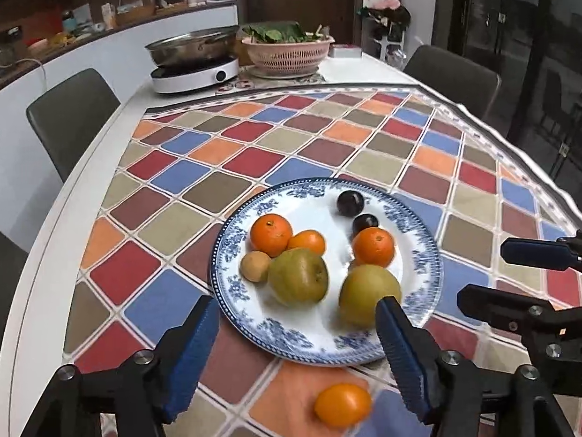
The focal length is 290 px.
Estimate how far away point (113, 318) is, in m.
0.224
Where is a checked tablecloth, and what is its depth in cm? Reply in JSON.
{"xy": [254, 151], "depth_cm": 42.2}
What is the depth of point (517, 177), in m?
0.389
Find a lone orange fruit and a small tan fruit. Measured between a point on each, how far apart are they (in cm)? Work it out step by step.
Lone orange fruit: at (342, 404), depth ≈ 15.8 cm
Small tan fruit: at (256, 265), depth ≈ 24.4 cm
Difference in the image plane ≈ 10.3 cm
Depth difference = 24.4 - 15.8 = 8.6 cm
Straight-line distance = √(difference in the image plane² + depth difference²) = √(10.3² + 8.6²) = 13.4 cm
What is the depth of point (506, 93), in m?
1.177
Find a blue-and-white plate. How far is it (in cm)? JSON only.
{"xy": [421, 273], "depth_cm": 24.8}
